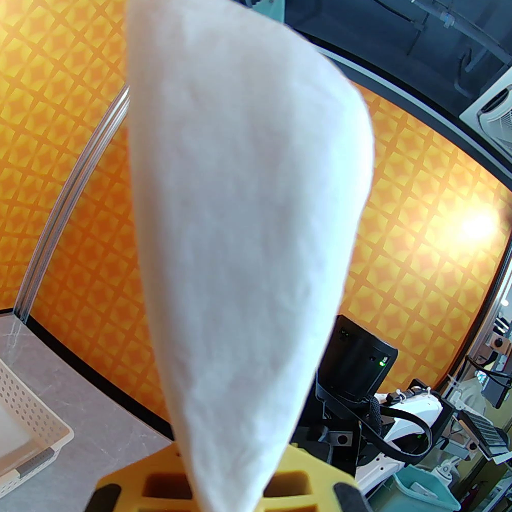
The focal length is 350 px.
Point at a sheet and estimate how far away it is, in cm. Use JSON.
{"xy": [247, 252], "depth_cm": 4.7}
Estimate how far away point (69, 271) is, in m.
0.808
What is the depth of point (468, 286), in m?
0.617
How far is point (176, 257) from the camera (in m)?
0.048
